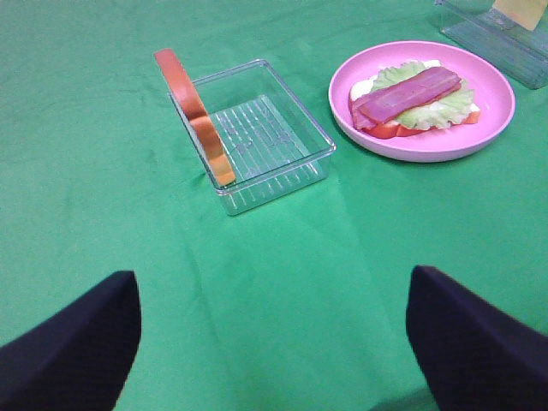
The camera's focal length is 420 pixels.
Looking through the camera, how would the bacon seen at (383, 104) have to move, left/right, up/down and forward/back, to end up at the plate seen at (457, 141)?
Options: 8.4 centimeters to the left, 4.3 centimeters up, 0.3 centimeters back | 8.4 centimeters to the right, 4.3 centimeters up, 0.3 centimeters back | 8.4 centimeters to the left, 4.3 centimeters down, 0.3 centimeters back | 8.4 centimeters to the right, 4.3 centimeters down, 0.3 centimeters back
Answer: 8.4 centimeters to the right, 4.3 centimeters down, 0.3 centimeters back
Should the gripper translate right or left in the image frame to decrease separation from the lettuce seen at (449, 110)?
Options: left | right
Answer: right
